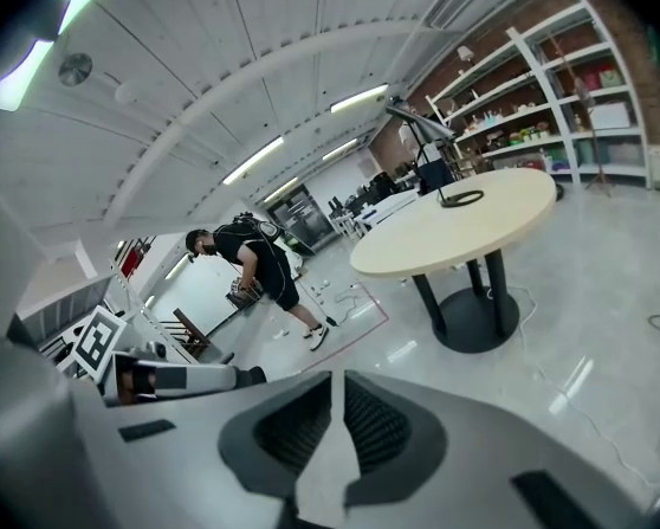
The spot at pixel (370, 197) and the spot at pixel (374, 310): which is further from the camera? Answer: the spot at pixel (370, 197)
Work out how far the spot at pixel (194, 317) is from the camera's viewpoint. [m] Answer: 4.66 m
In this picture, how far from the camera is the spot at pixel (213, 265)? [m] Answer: 4.69 m
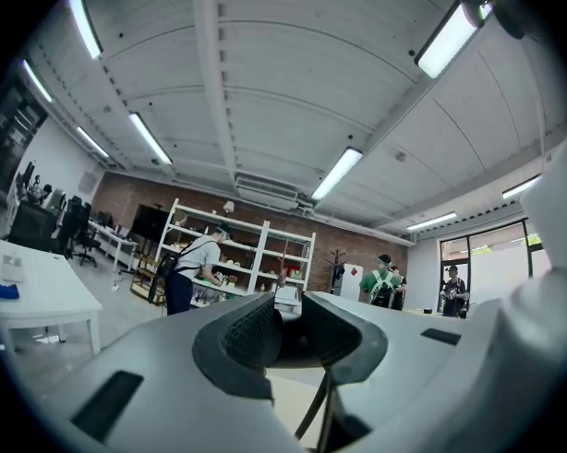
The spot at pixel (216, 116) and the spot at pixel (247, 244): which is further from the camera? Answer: the spot at pixel (247, 244)
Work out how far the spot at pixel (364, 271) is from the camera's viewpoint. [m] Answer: 3.41 m
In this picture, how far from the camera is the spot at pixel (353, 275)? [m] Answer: 2.72 m
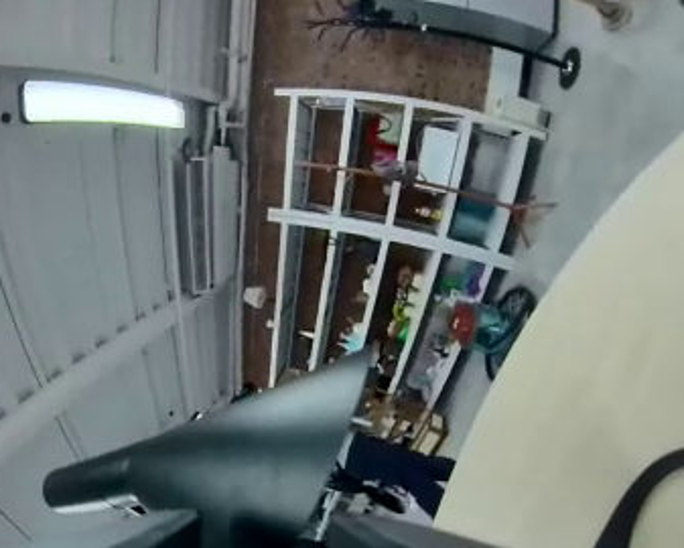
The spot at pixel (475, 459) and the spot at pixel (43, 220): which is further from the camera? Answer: the spot at pixel (43, 220)
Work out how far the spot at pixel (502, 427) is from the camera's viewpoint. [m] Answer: 0.48 m
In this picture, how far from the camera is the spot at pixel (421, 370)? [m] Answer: 3.25 m
